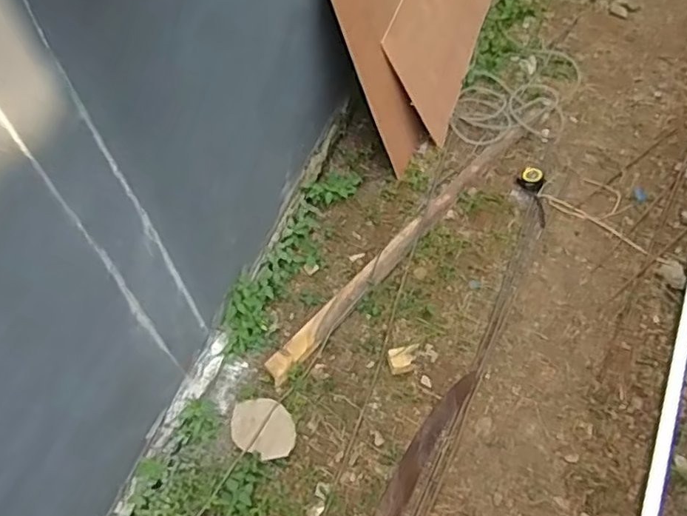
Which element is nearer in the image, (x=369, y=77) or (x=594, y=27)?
(x=369, y=77)

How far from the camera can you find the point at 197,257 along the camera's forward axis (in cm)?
126.0

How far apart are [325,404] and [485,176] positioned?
2.826 feet

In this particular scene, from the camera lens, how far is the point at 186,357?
1.298 m

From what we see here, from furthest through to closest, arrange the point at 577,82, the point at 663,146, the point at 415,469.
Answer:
the point at 577,82, the point at 663,146, the point at 415,469

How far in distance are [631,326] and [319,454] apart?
34.47 inches

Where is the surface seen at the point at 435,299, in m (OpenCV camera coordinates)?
(0.246, 0.111, 1.557)

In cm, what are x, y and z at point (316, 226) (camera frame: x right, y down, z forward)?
(-7.5, -8.9, 167.6)

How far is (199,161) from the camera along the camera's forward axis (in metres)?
1.149

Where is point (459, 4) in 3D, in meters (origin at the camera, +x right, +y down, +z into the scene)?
(0.392, -0.855, 1.960)

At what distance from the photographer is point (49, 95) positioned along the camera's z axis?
0.718 metres

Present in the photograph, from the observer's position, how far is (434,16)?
1832 millimetres

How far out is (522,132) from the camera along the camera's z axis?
188.1cm

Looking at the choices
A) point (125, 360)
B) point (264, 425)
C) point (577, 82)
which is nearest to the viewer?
point (125, 360)

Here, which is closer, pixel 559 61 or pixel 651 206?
pixel 651 206

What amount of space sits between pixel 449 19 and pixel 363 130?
461mm

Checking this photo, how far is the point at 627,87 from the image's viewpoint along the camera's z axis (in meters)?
1.969

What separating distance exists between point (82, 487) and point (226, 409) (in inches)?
15.95

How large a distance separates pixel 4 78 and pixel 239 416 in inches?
36.02

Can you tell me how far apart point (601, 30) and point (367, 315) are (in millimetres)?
1450

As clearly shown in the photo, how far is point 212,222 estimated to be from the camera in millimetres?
1265

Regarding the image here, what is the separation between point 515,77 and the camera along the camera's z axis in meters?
2.023

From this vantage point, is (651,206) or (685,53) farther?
(685,53)
